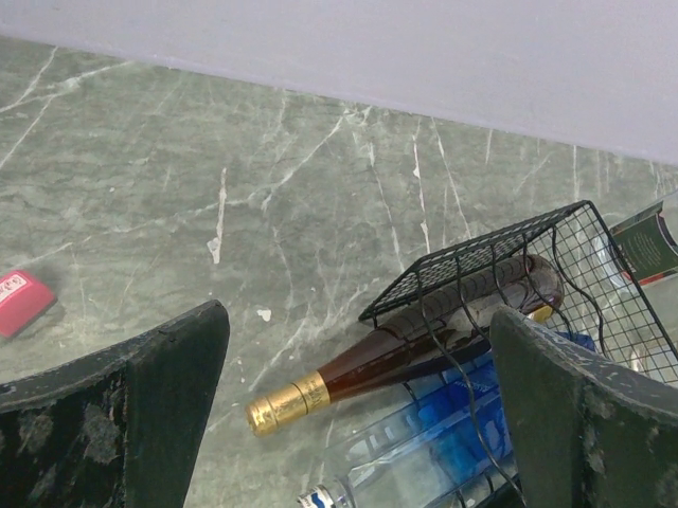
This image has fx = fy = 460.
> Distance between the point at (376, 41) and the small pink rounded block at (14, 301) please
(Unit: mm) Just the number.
405
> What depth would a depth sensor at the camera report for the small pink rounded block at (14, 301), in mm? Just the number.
334
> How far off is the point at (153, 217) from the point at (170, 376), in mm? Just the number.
354
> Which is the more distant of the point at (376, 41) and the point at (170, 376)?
point at (376, 41)
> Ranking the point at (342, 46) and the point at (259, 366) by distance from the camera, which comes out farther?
point at (342, 46)
